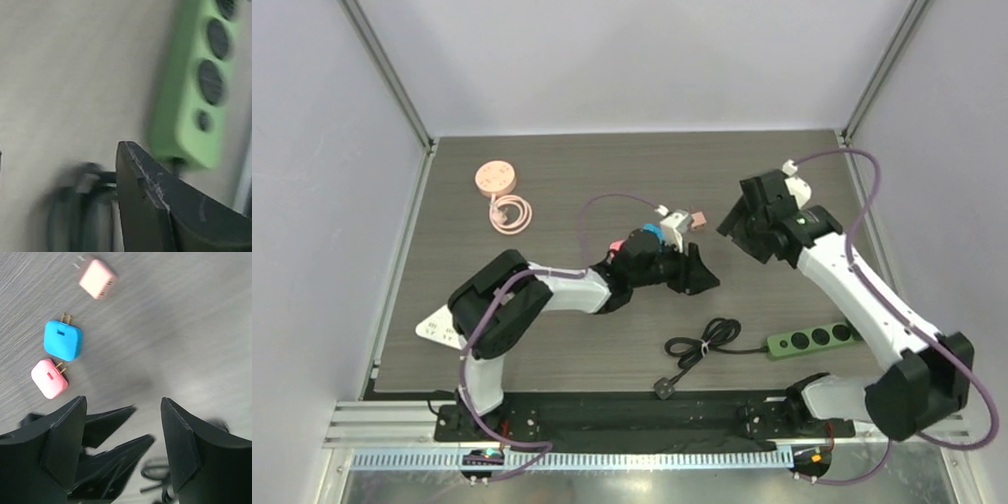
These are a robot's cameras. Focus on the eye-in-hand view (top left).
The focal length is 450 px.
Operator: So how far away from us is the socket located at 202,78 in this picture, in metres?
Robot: Looks like 0.335 metres.
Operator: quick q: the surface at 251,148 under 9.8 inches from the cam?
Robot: No
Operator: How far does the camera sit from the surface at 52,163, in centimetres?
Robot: 25.7 centimetres or so.
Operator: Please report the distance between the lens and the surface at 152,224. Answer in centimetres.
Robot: About 9.4 centimetres.
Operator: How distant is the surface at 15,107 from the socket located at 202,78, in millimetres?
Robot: Close to 150 millimetres.
